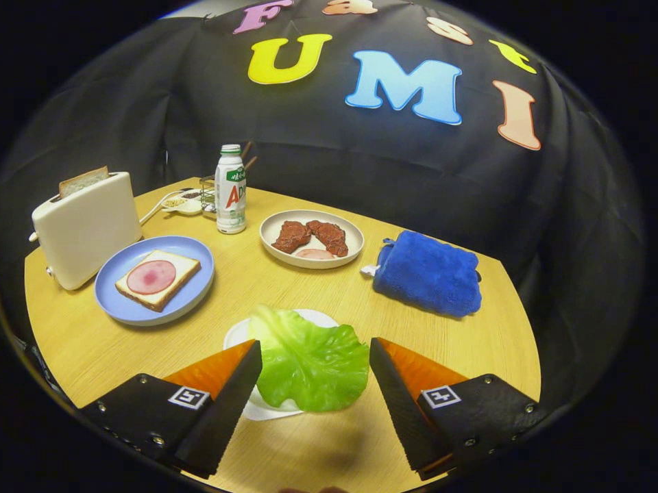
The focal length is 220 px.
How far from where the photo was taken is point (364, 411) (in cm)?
15.6

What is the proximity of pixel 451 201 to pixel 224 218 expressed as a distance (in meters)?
0.600

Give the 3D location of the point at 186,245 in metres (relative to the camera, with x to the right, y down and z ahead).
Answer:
(-0.255, -0.003, 0.339)

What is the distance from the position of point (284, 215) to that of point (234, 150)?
0.656ft

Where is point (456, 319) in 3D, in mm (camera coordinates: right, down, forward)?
(210, 133, 295)

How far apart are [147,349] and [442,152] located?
0.766m

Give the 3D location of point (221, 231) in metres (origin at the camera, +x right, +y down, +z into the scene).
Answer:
(-0.231, -0.037, 0.434)

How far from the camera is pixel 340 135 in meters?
0.567

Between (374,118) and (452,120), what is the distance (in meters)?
0.229

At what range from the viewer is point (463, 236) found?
0.605 meters

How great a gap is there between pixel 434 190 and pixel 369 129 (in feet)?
0.884

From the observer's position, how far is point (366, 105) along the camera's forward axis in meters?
0.494

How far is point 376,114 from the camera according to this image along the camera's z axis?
0.502 metres

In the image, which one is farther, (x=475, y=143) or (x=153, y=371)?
(x=475, y=143)

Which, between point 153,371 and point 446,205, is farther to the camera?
point 446,205

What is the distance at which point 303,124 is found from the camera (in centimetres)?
57.5

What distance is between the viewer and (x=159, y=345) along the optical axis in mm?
174

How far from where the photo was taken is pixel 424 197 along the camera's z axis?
0.584m

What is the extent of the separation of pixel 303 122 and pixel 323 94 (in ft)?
0.403

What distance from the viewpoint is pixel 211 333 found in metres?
0.217
